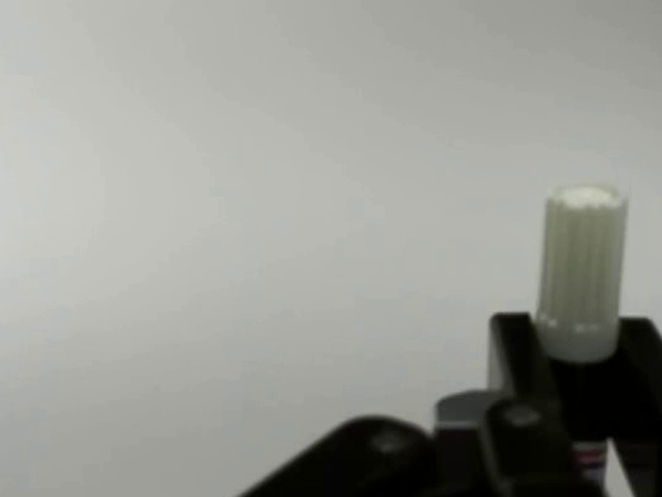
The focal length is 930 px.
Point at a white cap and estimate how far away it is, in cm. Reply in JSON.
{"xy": [583, 251], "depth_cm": 17.0}
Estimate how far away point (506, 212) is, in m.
0.501
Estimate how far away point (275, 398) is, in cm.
37.1
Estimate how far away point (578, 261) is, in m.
0.170
